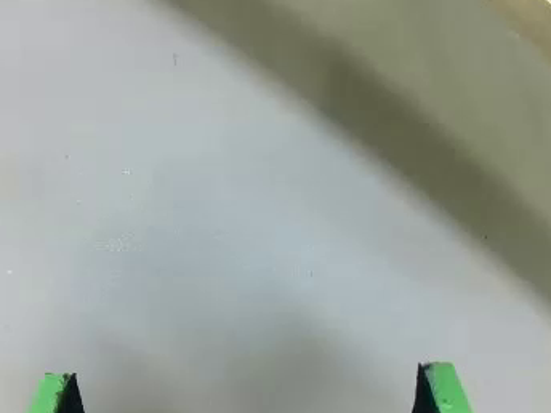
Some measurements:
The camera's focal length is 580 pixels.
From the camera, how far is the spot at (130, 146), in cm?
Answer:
Approx. 24.0 centimeters
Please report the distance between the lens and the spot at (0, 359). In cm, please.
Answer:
Approx. 21.9 centimeters
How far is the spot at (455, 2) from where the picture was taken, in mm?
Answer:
Approx. 279 millimeters
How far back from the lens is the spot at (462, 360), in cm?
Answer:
Approx. 25.8 centimeters
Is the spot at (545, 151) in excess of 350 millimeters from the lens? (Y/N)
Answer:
N
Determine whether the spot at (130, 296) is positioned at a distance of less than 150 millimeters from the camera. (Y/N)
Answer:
N
